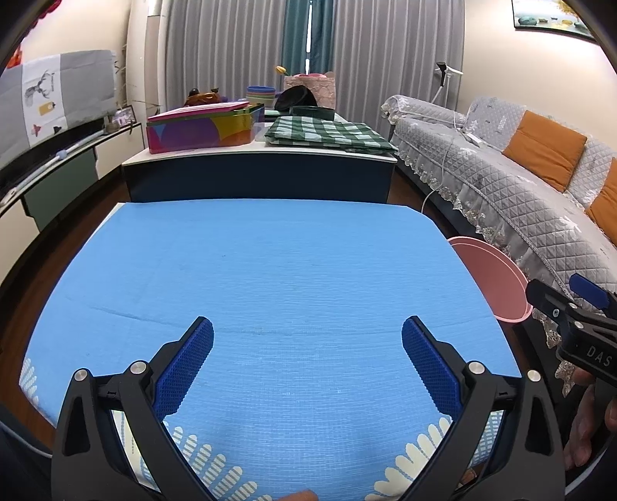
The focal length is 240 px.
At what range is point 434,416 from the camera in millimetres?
164

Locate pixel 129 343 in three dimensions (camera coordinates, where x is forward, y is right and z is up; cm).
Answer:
(19.7, -20.2, -10.3)

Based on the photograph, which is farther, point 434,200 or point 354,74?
point 354,74

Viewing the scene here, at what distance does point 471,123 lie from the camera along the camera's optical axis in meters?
1.393

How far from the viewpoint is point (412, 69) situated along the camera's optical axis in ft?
5.313

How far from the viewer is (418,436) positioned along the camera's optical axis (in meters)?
0.150

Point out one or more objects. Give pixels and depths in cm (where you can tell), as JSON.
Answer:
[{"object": "colourful box", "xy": [200, 128], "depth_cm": 39.2}, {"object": "blue cloth", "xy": [270, 270], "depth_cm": 30.8}, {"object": "dark counter", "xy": [258, 174], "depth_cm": 42.8}, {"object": "green checked cloth", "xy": [327, 132]}]

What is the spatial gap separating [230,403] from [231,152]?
1.307 feet

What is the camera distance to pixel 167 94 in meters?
1.598

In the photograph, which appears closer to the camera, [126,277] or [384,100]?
[126,277]

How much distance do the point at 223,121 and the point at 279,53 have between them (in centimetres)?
188.1

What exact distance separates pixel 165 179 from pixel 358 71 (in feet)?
6.847

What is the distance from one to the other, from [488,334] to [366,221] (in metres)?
0.283

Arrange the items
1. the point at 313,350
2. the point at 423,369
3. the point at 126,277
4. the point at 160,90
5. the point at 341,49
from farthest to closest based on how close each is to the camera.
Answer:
the point at 341,49 > the point at 160,90 > the point at 126,277 > the point at 313,350 > the point at 423,369

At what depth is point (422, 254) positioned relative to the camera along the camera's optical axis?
13.99 inches

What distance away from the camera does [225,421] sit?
0.519 ft

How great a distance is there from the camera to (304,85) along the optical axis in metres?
0.773

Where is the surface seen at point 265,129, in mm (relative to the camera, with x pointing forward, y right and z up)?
(557, -113, 320)
